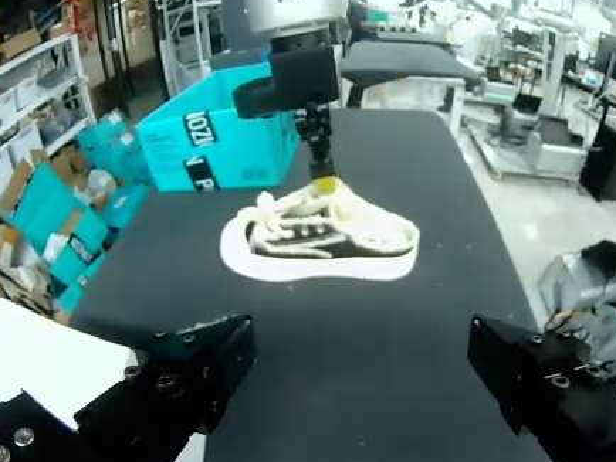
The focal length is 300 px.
Give me the range from the camera to pixel (x=436, y=197). Answer in cm.
approx. 47.7 centimetres

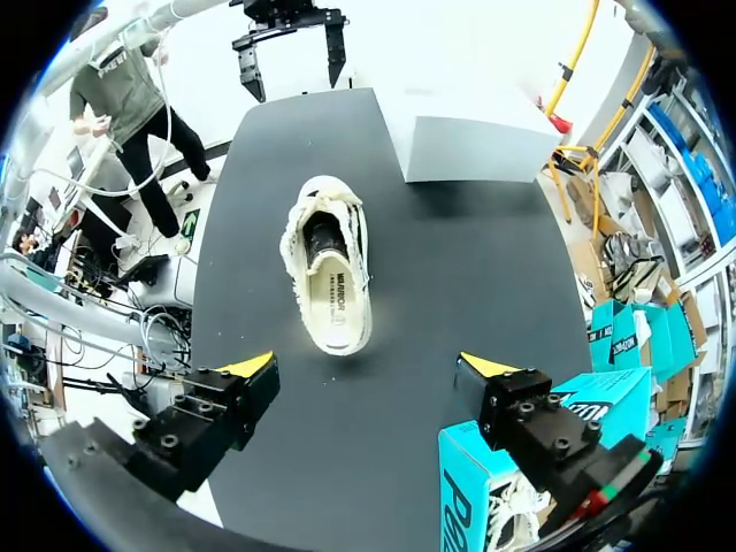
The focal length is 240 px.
Give me the range from the camera to pixel (x=386, y=89). Answer in cm.
approx. 37.7 centimetres

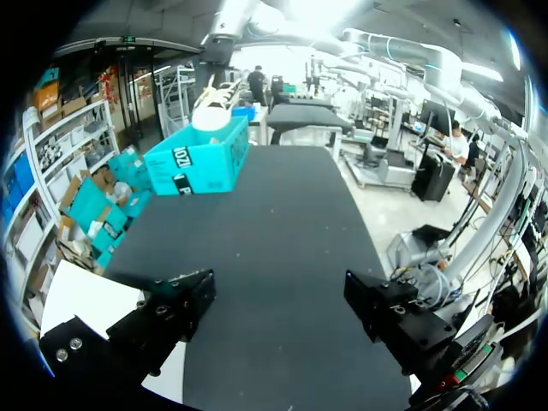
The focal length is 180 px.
Give me the range from the camera to pixel (x=335, y=193). Answer in cm.
approx. 53.0 centimetres

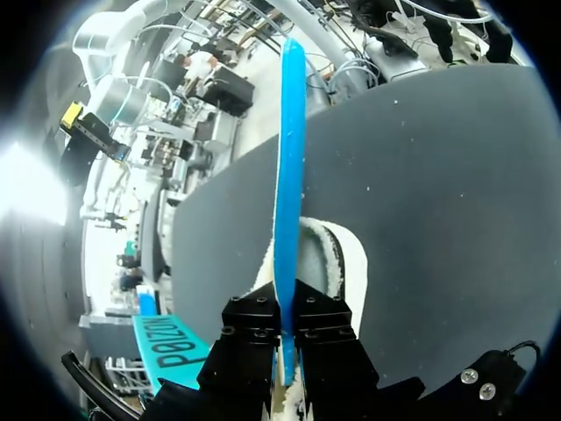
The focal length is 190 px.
Give me the range from the camera to pixel (x=137, y=143). Answer in cm.
approx. 239.4 centimetres

